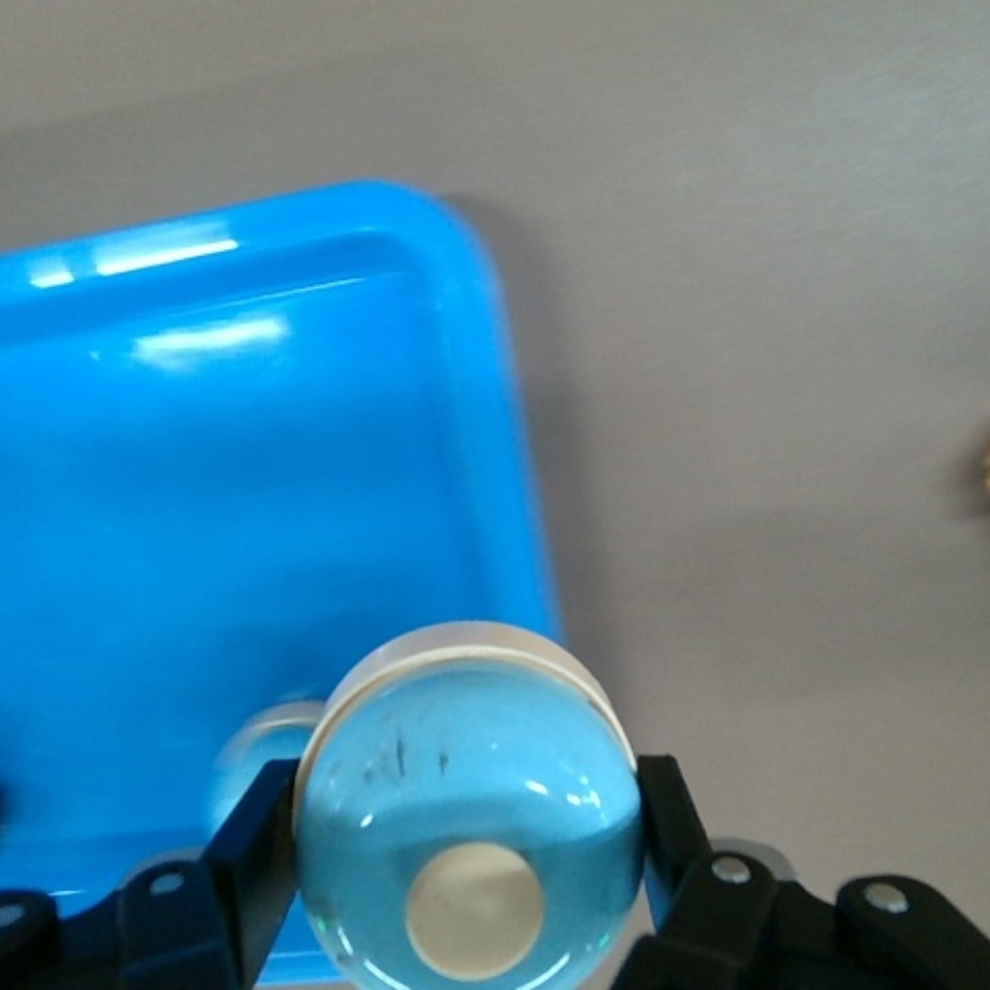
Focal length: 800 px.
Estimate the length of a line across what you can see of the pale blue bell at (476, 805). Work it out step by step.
Physical span ~ 5.7 cm
Edge pixels: (293, 805), (640, 805)
Span in pixels = 640 - 293 = 347 px
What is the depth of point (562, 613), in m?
0.276
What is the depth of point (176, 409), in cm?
26.9
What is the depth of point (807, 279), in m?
0.243
